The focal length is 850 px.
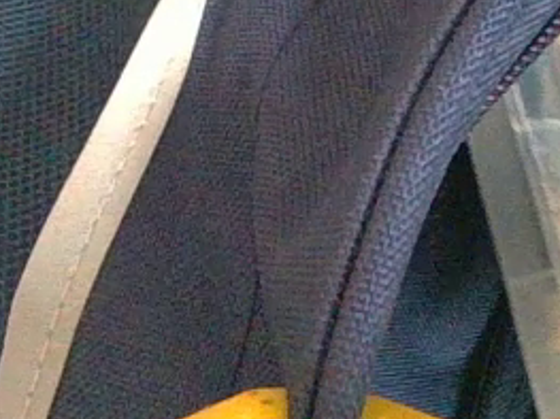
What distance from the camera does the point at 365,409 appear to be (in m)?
0.089

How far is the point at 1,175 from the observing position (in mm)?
163

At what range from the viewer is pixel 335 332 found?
81 mm

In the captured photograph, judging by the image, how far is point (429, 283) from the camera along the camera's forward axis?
168mm

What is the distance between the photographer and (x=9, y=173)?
16.3cm

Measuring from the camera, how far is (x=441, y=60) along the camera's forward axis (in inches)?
3.34
